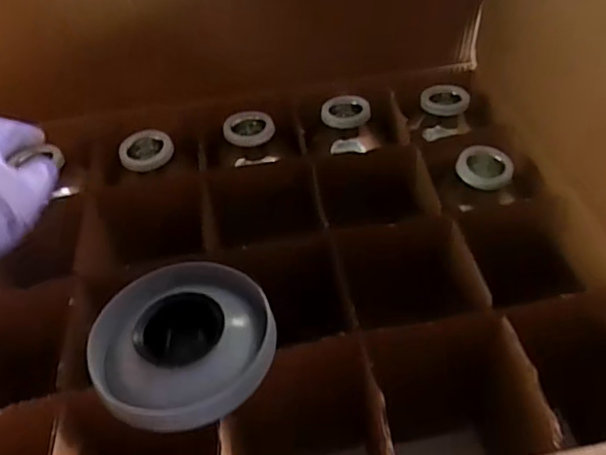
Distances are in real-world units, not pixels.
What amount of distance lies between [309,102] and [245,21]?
0.133 m

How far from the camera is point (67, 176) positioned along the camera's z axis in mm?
667

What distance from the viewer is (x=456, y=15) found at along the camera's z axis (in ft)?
2.269

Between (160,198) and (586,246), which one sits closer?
(586,246)

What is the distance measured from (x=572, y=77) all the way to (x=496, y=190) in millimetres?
135

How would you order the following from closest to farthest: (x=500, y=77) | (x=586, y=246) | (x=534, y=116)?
(x=586, y=246), (x=534, y=116), (x=500, y=77)

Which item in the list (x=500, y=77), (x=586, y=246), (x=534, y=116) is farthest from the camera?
(x=500, y=77)

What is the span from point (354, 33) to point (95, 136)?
34.6 cm

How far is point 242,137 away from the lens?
66.7 centimetres

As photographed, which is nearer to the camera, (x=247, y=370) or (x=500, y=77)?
(x=247, y=370)

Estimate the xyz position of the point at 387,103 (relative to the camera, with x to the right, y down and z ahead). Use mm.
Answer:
(107, -156, 706)

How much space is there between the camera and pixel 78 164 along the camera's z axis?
0.666m

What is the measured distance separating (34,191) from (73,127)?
332mm

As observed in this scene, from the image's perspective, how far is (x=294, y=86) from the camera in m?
0.739

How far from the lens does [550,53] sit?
0.584m

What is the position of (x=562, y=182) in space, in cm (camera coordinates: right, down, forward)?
(26.5, -4.6, 56.1)

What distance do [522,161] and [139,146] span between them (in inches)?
17.51

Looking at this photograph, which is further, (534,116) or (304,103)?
(304,103)

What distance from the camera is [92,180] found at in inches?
25.19

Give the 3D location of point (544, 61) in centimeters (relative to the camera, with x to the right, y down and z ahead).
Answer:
(26.1, -17.9, 59.4)

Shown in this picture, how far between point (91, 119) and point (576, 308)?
1.904ft

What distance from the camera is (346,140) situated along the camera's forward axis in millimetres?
687

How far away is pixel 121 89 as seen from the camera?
27.44 inches
